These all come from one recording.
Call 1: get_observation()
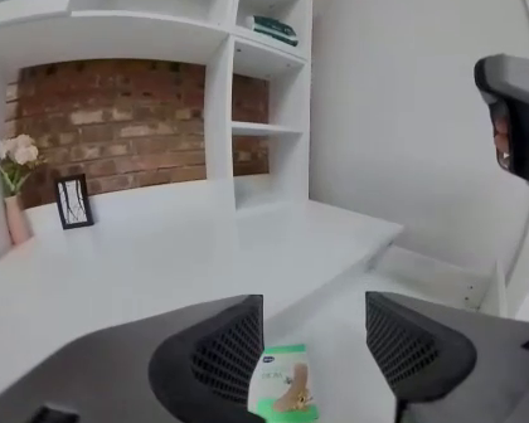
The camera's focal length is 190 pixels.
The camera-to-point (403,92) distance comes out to 53.7 centimetres.
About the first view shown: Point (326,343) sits 27.9 centimetres from the camera.
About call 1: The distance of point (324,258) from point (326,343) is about 14.9 centimetres.
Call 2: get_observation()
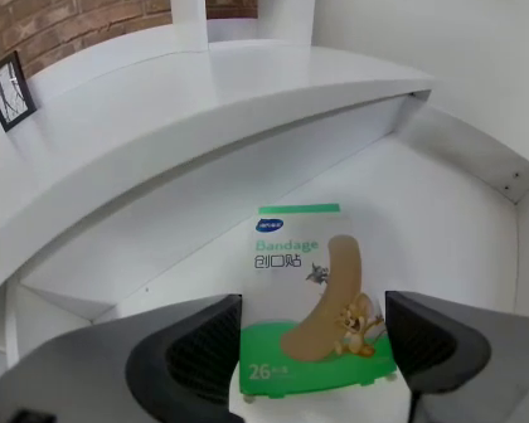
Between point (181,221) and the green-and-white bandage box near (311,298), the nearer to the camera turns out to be the green-and-white bandage box near (311,298).
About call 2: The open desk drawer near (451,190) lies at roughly 18.0 centimetres from the camera.
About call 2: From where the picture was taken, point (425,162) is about 22.5 centimetres away.
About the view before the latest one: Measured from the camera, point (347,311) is 33.3 centimetres away.
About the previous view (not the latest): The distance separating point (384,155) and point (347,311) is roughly 65.8 centimetres.
